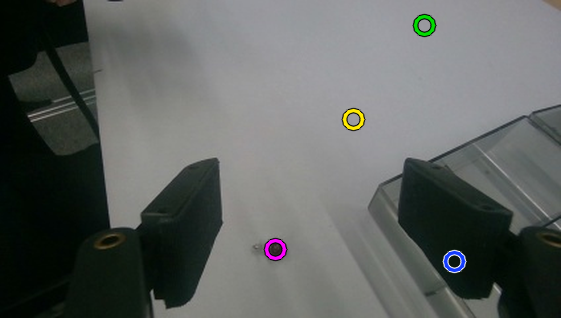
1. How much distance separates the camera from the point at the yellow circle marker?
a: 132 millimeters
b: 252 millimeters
b
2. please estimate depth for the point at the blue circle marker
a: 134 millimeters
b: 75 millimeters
b
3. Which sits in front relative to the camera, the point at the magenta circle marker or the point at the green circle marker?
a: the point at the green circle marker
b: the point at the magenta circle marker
b
